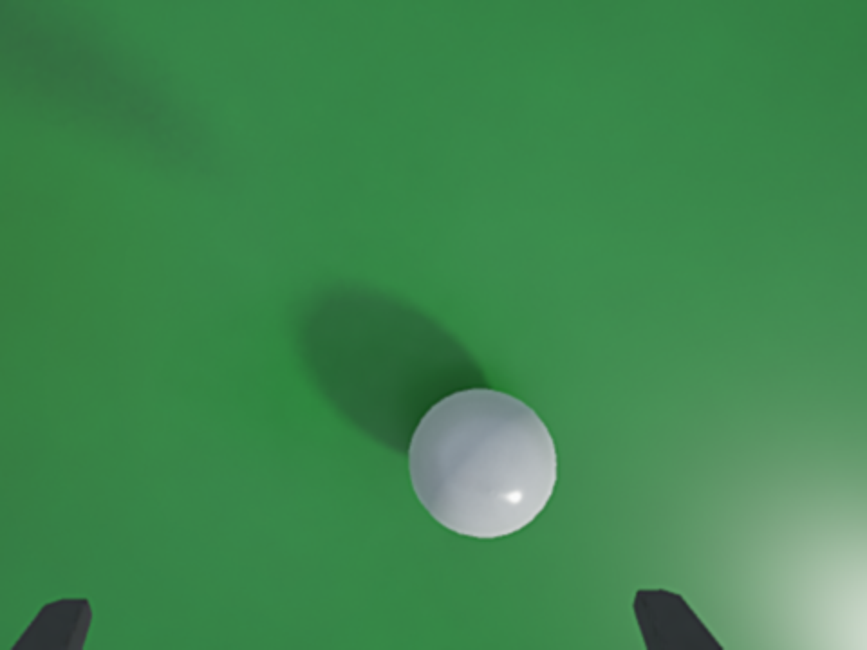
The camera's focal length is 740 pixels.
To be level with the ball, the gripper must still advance 4.0cm.
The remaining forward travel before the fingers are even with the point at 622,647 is 4.7cm.
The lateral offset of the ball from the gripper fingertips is 2.5cm to the right.
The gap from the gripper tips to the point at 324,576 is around 8.2cm.
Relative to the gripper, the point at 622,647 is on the right.
